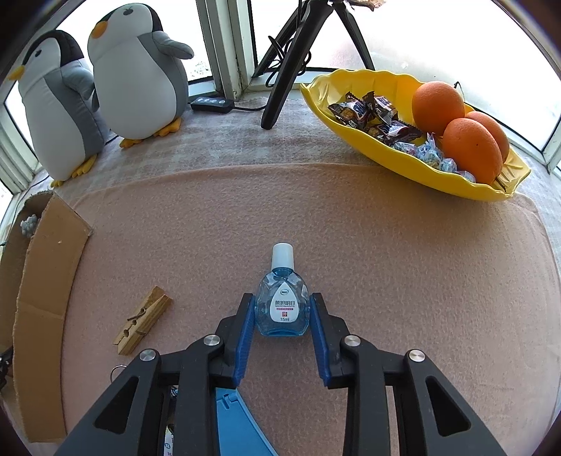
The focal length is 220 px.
the depth at the black tripod @ [291, 60]? No need to be exact. Around 154 mm.
the depth at the wooden clothespin @ [142, 321]? No need to be exact. Around 113 mm.
the depth at the blue eye-drop bottle @ [282, 305]? No need to be exact. Around 106 mm.
the depth at the yellow dish @ [403, 154]? No need to be exact. Around 110 mm.
the depth at point [366, 376]? No need to be exact. Around 56 mm.
the depth at point [382, 225]? No need to be exact. Around 149 mm.
What is the distance between the camera and point [427, 274]? No need to be exact. 130 mm from the camera.
